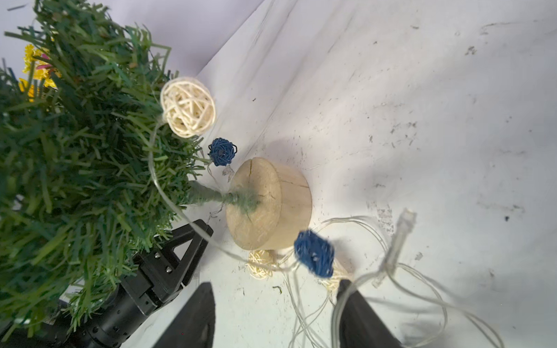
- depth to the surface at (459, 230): 173 millimeters
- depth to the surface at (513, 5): 170 millimeters
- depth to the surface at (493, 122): 169 millimeters
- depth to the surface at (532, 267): 147 millimeters
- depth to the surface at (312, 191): 268 millimeters
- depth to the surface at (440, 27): 202 millimeters
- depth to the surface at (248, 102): 387 millimeters
